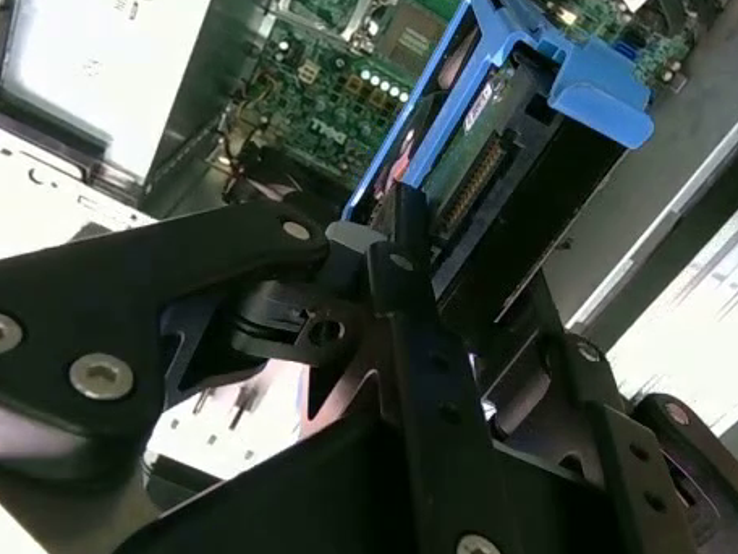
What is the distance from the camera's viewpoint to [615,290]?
0.325 meters

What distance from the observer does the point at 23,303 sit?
0.243 ft

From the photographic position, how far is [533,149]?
0.124 meters

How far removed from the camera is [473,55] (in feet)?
0.481

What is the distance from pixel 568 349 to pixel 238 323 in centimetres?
6.2

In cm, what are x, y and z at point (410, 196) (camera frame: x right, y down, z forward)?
(0.9, -1.8, 14.4)

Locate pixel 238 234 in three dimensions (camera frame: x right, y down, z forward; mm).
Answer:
(-21, -7, 104)

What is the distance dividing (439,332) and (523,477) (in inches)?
0.95

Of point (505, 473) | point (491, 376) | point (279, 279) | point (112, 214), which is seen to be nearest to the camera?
point (505, 473)

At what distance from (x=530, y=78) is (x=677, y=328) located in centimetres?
47.4

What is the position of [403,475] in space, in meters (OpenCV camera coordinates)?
(0.004, 0.022, 0.072)

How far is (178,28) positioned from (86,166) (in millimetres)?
83

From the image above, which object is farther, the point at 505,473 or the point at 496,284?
the point at 496,284

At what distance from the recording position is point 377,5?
1.340ft

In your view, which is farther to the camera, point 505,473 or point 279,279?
point 279,279

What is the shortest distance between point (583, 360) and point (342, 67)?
357mm

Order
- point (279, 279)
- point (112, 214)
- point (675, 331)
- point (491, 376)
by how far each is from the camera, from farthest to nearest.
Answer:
point (675, 331) → point (112, 214) → point (491, 376) → point (279, 279)

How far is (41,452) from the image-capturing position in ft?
0.214

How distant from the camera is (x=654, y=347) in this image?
54.1 cm

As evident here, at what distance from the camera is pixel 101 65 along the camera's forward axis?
0.309 m

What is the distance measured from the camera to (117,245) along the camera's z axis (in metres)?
0.089

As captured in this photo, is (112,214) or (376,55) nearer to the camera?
(112,214)
